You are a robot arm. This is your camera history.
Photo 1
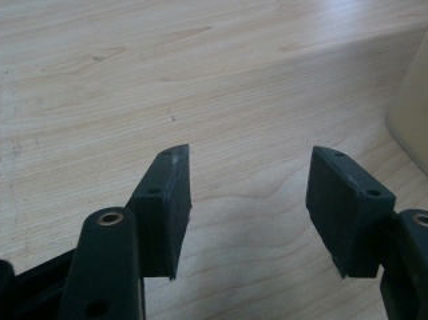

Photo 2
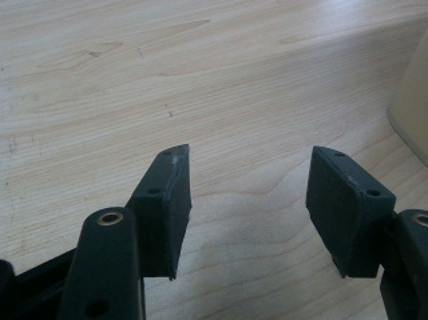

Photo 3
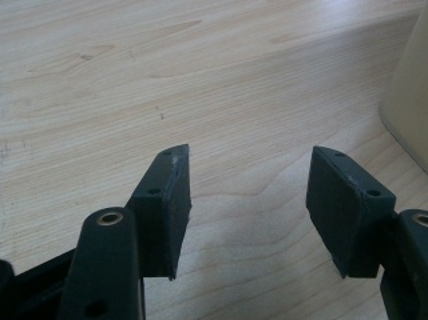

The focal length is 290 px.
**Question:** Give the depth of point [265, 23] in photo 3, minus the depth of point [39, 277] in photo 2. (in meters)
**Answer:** 0.164 m

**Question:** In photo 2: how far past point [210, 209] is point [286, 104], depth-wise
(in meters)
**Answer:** 0.037 m

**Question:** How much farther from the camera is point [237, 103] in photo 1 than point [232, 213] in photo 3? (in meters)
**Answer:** 0.049 m

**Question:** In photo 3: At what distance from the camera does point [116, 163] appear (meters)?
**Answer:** 0.159 m

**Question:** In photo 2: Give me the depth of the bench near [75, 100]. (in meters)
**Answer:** 0.189 m

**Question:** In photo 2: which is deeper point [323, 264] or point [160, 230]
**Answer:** point [323, 264]

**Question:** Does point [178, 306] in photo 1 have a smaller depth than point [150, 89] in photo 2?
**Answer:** yes

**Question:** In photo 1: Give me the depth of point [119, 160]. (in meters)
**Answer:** 0.162 m

